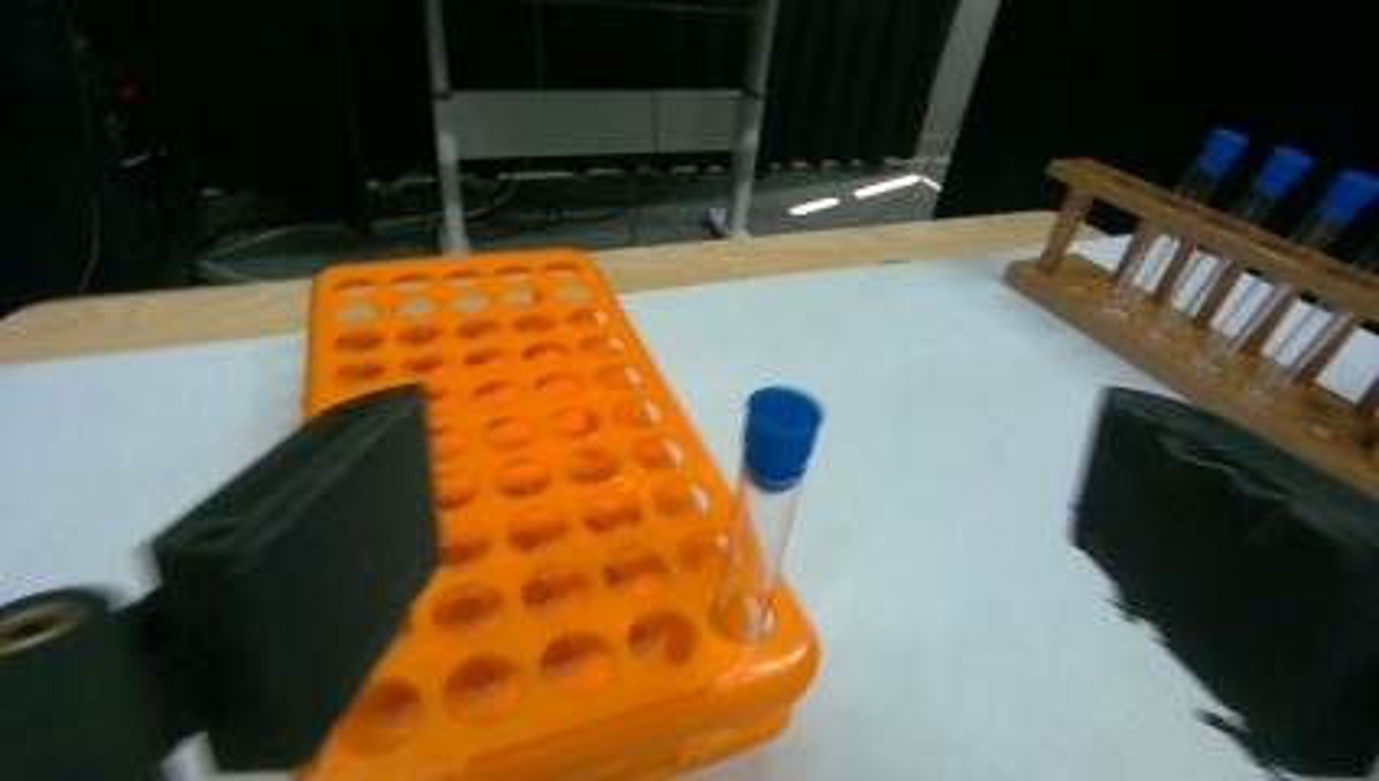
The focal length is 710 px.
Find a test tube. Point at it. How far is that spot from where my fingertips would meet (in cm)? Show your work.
Where the fingertips would meet: pixel (750, 439), depth ≈ 11.4 cm
Test tube: pixel (782, 411), depth ≈ 15.0 cm
Ahead = object depth - fingertip depth = 15.0 - 11.4 = 3.6 cm
Right of the fingertips ≈ 1.0 cm
Down from the fingertips ≈ -0.3 cm
Total distance = √(ahead² + right² + down²) = √(3.6² + 1.0² + (-0.3)²) = 3.7 cm
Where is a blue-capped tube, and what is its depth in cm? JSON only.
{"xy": [1286, 167], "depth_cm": 34.7}
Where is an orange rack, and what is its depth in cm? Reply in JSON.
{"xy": [561, 675], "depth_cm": 17.7}
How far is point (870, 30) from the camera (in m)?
2.302
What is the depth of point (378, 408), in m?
0.080
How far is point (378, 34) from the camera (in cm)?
180.1
